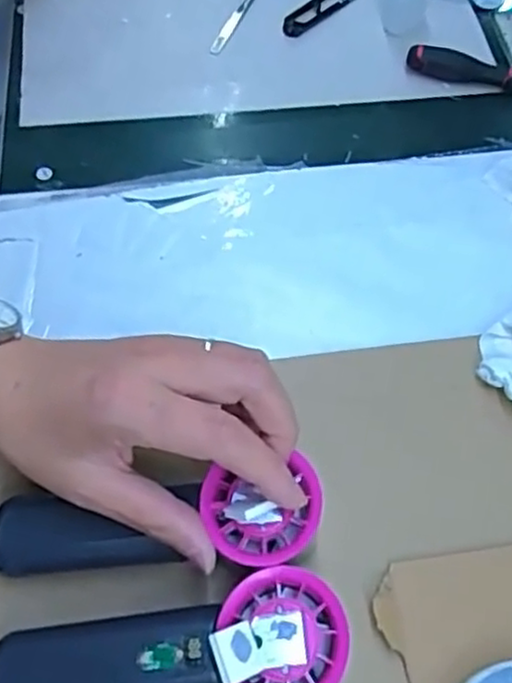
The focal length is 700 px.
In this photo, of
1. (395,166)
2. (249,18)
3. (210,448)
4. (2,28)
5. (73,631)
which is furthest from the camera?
(2,28)

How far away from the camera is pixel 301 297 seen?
44.7 cm

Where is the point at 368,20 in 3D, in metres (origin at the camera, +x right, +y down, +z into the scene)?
(0.096, -0.274, 0.564)

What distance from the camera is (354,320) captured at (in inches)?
17.30

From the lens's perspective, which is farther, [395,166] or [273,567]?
[395,166]

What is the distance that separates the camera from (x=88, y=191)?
0.471m

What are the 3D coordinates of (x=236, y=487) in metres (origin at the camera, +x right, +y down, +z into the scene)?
(-0.009, 0.068, 0.343)

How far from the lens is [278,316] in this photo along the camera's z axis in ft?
1.445

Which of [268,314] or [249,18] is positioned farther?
[249,18]

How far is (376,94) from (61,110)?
24.0 cm

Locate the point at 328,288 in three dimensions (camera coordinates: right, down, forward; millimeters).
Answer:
(47, -35, 450)

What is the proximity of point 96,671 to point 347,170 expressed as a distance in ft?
1.121

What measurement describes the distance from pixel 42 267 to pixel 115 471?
185mm

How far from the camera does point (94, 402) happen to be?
30.2 cm

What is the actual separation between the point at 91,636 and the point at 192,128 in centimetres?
33.8

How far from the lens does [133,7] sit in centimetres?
55.6

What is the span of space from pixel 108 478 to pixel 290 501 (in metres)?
0.082

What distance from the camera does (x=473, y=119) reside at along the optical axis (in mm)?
522

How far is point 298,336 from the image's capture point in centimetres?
43.3

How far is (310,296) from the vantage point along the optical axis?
447 mm

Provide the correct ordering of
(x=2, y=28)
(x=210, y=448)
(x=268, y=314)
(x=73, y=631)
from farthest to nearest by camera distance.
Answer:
1. (x=2, y=28)
2. (x=268, y=314)
3. (x=73, y=631)
4. (x=210, y=448)

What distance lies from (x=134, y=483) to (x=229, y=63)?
1.171 feet

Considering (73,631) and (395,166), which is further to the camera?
(395,166)
